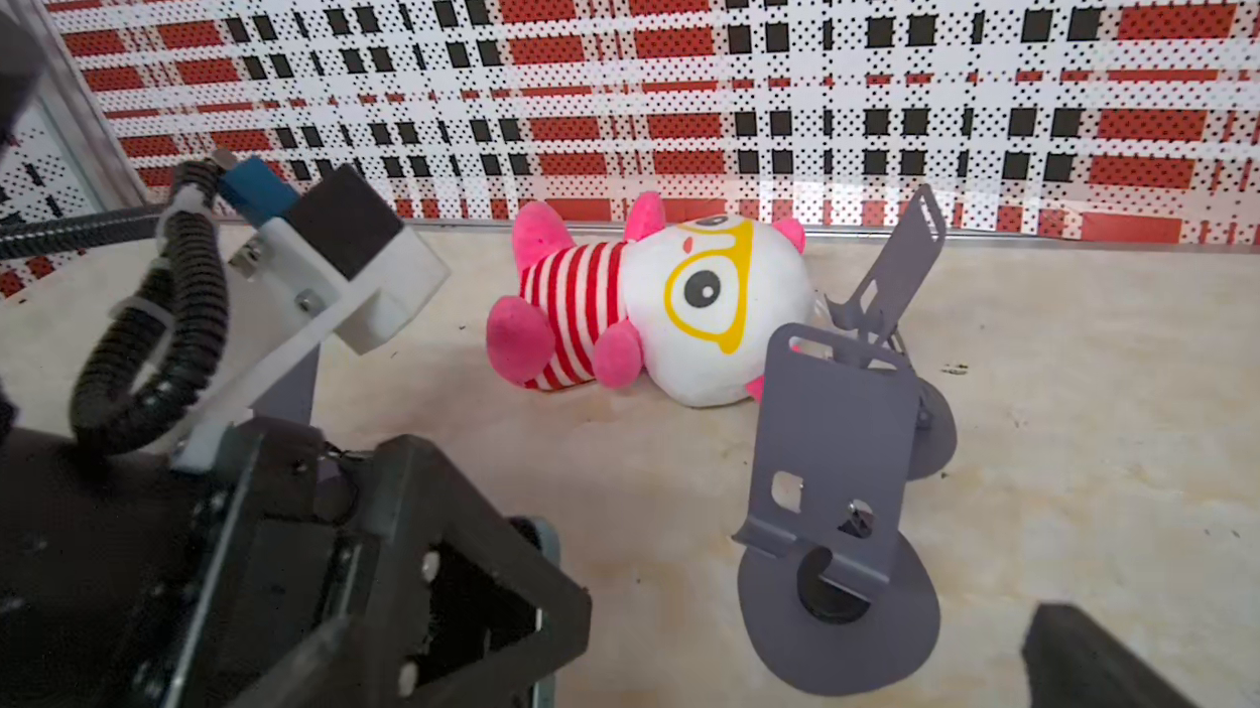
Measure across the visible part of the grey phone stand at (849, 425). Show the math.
Real size ≈ 18.4 cm
Opposite edges: (827, 694), (862, 279)
Size in the image = √((862 - 827)² + (694 - 279)²) = 416 px
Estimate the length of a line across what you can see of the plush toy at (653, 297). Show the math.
Real size ≈ 17.3 cm
Opposite edges: (521, 283), (808, 314)
Size in the image = √((808 - 521)² + (314 - 283)²) = 289 px
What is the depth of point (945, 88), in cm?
52.7
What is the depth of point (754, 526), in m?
0.27
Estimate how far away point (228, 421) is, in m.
0.16
